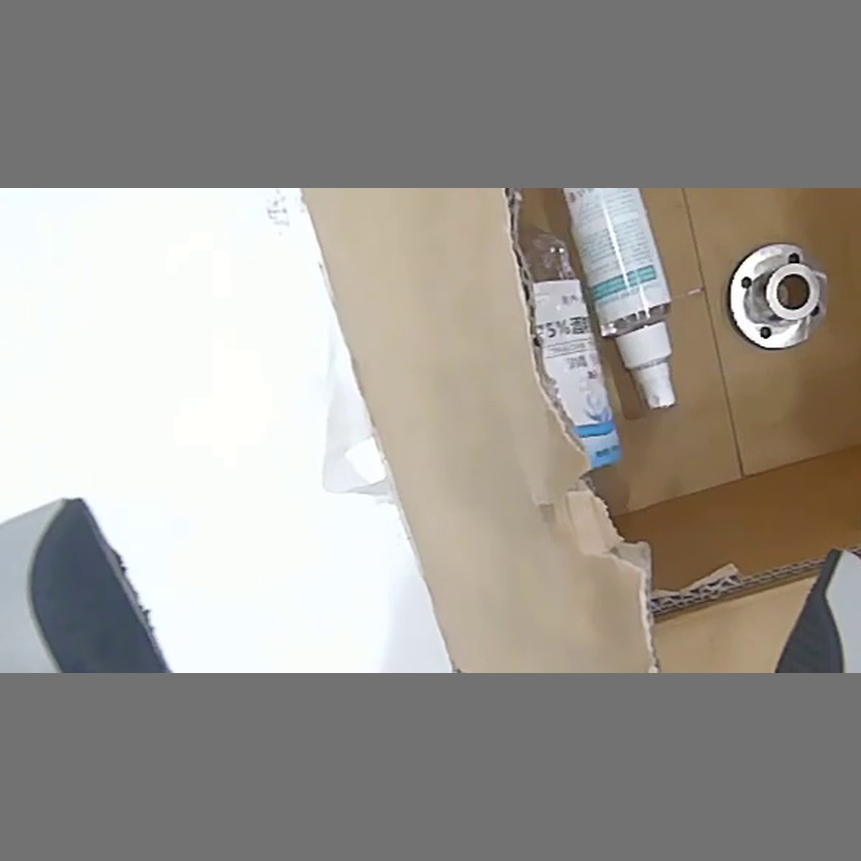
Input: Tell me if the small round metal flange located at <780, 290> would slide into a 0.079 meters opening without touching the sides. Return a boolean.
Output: true
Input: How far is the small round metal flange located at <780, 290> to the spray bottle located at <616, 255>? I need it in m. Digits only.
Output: 0.102
